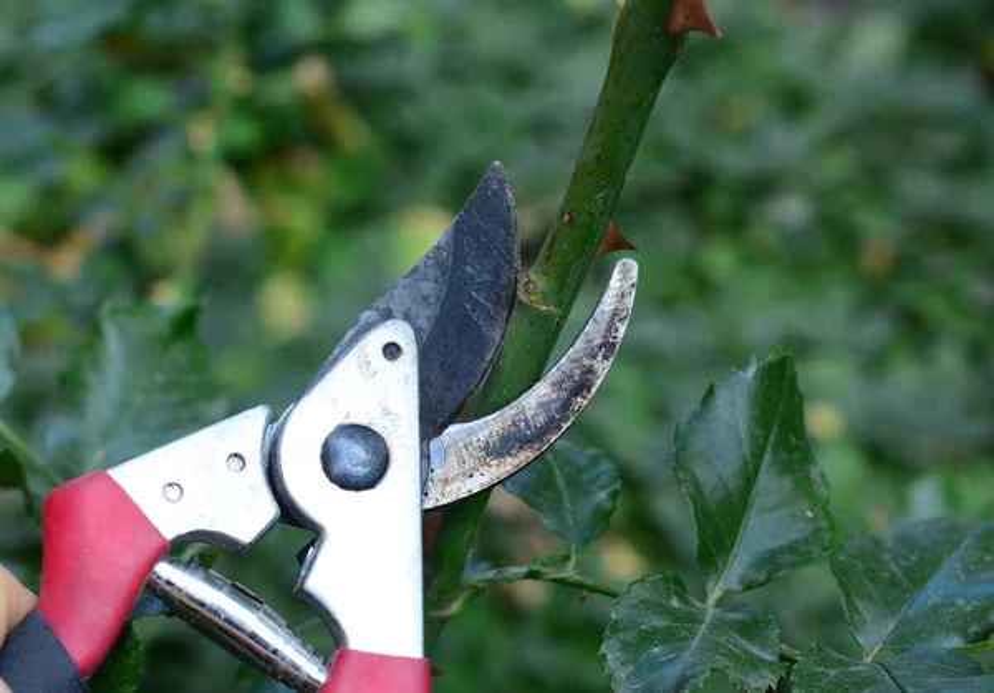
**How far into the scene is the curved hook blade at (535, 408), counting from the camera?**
That's 35.2 cm.

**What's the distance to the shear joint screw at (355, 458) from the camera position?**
It's 36.2 cm away.

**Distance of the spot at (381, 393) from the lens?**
Somewhere near 36.6 cm.

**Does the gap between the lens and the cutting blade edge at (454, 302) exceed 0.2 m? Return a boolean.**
true

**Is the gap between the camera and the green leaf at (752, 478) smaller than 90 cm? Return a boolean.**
true

